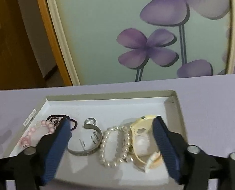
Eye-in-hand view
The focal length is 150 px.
the cuff located at (144, 140) camera depth: 241 mm
spatial distance the cuff located at (144, 140) to the tray located at (112, 96): 120 mm
the tray located at (112, 96) distance to camera: 321 mm
distance pixel (35, 36) to pixel (161, 53): 1822 mm
pixel (35, 36) depth: 1775 mm
sensor-to-pixel (40, 38) distance: 1899 mm
range to pixel (18, 105): 391 mm
